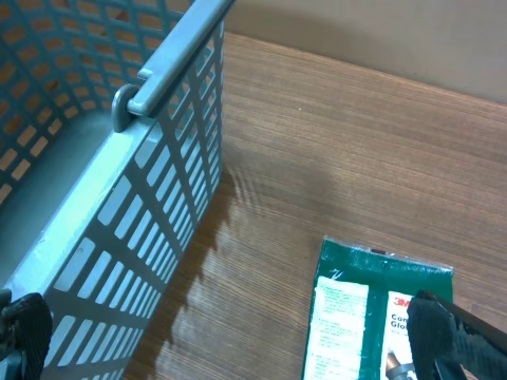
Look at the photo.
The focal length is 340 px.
Depth-wise, along the approach, the basket seen at 56,98 lies in front of the fingers by 366 millimeters.
The left-right offset of the basket seen at 56,98 with respect to the end effector is 220 millimeters to the left.
The distance from the fingertips to the dark green packet seen at 369,280 is 316 millimeters.
